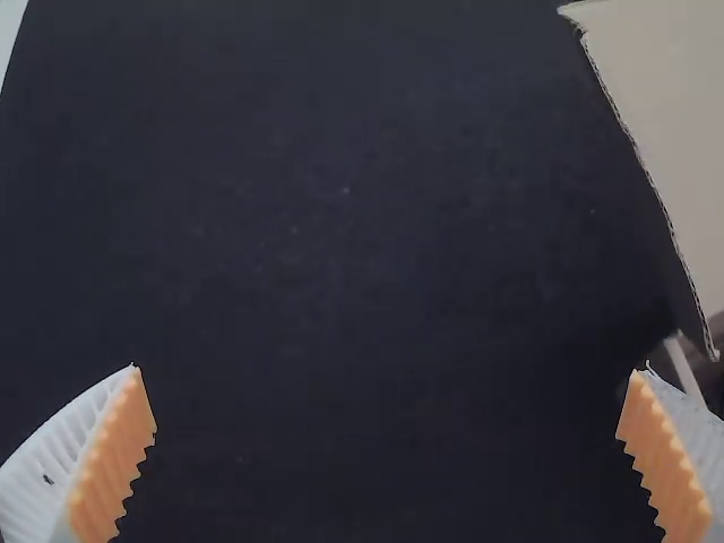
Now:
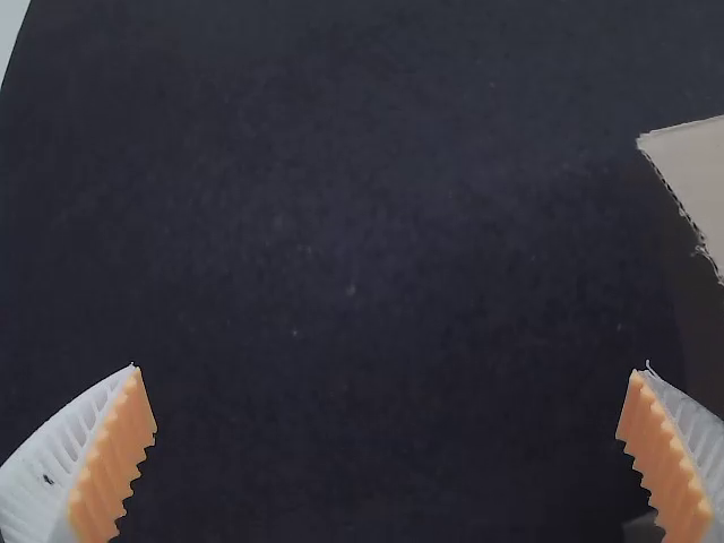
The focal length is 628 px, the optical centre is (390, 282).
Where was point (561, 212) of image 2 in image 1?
[533, 117]
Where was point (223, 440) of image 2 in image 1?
[228, 332]
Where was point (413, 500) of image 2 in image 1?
[411, 373]
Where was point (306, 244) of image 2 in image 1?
[302, 156]
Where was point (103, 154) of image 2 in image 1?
[111, 100]
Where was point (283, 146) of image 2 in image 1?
[278, 78]
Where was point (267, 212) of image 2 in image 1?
[266, 132]
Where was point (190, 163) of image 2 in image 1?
[194, 99]
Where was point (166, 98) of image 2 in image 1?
[169, 49]
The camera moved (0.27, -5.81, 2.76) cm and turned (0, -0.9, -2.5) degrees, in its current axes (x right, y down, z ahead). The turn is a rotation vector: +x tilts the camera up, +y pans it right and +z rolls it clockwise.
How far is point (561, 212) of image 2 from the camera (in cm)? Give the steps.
Same point in image 1: (533, 117)
Lens distortion: too large to triangulate
Depth by eye ≈ 33.3 cm
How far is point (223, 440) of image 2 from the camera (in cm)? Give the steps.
Same point in image 1: (228, 332)
Lens distortion: too large to triangulate
Depth by eye ≈ 30.3 cm
